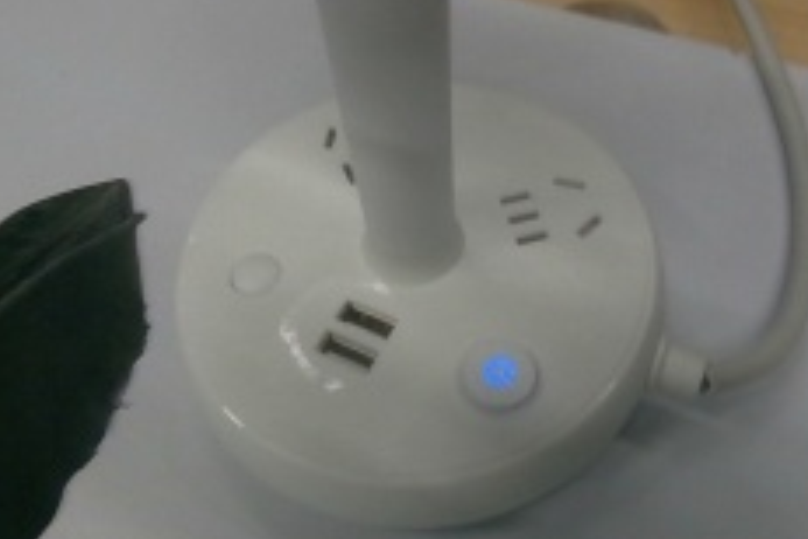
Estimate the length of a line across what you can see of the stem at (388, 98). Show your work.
Physical size ~ 2.1 cm
Opposite edges: (338, 101), (450, 95)
Size in the image = sqrt((450 - 338)**2 + (101 - 95)**2) = 112 px
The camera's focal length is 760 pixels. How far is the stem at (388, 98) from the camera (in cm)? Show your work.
Depth = focal length * physical size / size in the image = 760 * 2.1 / 112 = 14.2 cm
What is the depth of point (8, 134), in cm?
25.9
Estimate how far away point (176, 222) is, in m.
0.230
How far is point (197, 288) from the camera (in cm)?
18.0
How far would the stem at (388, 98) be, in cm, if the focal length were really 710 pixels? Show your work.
Depth = focal length * physical size / size in the image = 710 * 2.1 / 112 = 13.3 cm
